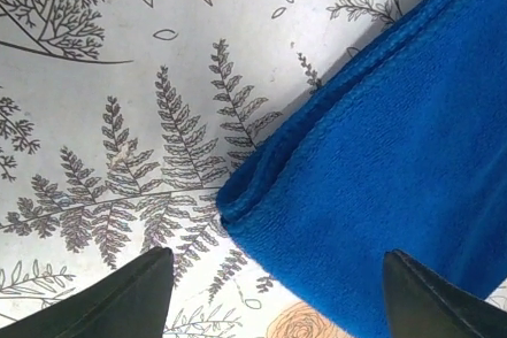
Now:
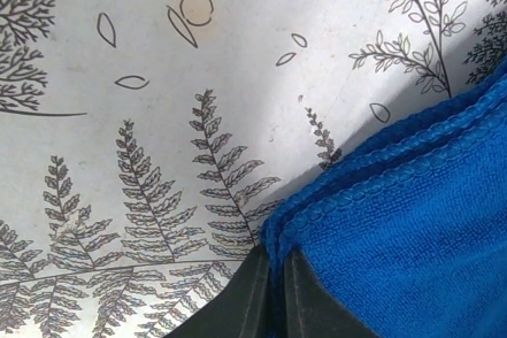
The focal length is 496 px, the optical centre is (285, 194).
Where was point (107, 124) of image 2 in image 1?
[148, 69]
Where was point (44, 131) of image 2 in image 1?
[102, 76]
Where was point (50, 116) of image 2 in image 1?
[106, 64]
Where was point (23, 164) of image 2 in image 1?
[87, 104]
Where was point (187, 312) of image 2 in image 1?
[215, 234]
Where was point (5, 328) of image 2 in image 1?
[73, 247]
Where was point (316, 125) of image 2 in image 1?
[306, 67]
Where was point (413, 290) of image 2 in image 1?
[399, 207]
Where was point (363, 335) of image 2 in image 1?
on the gripper
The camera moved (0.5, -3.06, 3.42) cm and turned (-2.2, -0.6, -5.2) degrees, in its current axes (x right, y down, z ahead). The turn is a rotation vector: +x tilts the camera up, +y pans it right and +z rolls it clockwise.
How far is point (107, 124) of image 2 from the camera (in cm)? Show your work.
Match in image 1: (148, 69)
Lens distortion: small
Corrected for the turn = (148, 69) rotated by (2.2, 0.6, 5.2) degrees = (165, 37)
Disparity in y = 37 - 124 = -87 px
Pixels from centre = 37 - 194 = -157 px
Depth = (focal length * move down - pixels from centre * move ahead) / disparity = (496 * (-3.06) - (-157) * 3.42) / (-87) = (-1517.76 - (-536.94)) / (-87) = -980.82 / (-87) = 11.3 cm
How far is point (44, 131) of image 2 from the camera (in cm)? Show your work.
Match in image 1: (102, 76)
Lens distortion: small
Corrected for the turn = (102, 76) rotated by (2.2, 0.6, 5.2) degrees = (118, 40)
Disparity in y = 40 - 131 = -91 px
Pixels from centre = 40 - 194 = -154 px
Depth = (focal length * move down - pixels from centre * move ahead) / disparity = (496 * (-3.06) - (-154) * 3.42) / (-91) = (-1517.76 - (-526.68)) / (-91) = -991.08 / (-91) = 10.9 cm
